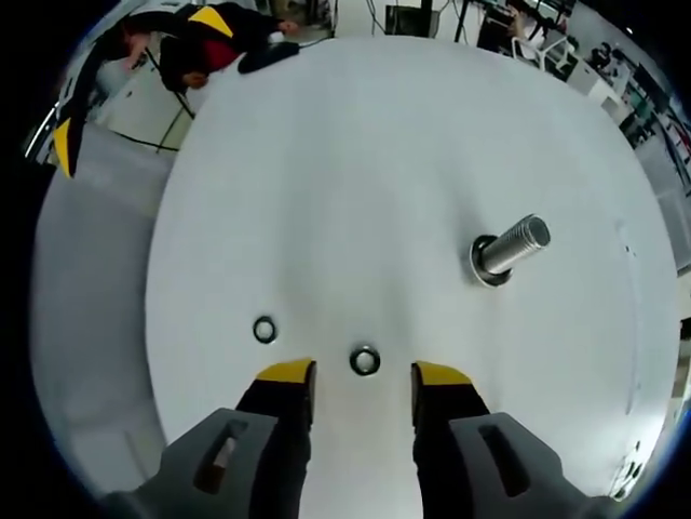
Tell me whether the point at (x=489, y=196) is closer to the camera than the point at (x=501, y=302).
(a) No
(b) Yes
a

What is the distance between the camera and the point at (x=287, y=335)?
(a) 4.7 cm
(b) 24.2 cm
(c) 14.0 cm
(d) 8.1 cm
c

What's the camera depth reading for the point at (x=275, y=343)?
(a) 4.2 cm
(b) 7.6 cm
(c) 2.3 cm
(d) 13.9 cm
d

